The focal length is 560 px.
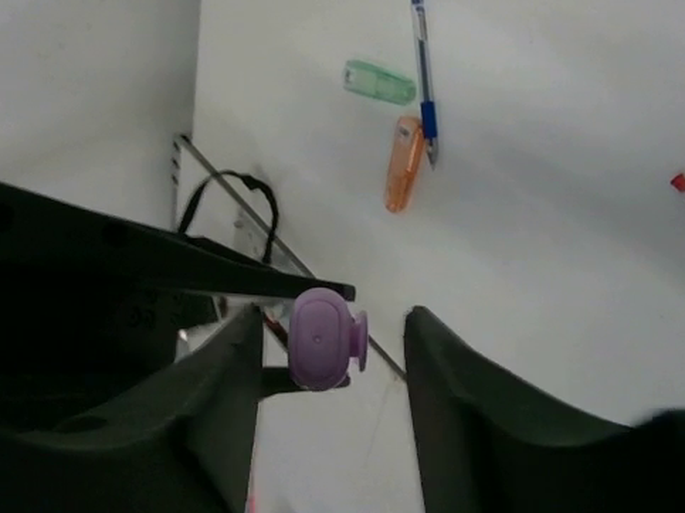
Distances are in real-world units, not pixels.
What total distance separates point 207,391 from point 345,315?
0.153 feet

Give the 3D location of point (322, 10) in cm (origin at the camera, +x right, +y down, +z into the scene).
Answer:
(-1.9, -23.6, 52.4)

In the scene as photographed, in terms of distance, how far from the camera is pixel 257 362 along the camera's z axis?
12.6 centimetres

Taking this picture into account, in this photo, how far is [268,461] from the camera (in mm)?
828

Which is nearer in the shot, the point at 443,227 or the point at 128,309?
the point at 128,309

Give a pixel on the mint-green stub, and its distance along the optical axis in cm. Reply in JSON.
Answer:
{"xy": [377, 81], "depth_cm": 46.8}

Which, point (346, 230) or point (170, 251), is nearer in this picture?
point (170, 251)

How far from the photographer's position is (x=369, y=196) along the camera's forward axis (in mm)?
522

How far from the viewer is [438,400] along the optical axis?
0.09 metres

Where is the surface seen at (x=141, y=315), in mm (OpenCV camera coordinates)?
(-73, 21, 203)

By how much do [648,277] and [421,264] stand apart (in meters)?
0.19

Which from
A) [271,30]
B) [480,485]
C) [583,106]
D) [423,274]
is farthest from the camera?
[271,30]

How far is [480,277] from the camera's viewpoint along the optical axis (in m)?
0.43

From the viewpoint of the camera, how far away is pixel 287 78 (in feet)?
1.96

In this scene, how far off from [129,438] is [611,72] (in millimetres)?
338

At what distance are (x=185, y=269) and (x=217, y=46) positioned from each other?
2.016 ft

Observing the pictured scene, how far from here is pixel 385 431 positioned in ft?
1.88

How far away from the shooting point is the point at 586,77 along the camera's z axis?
1.089ft
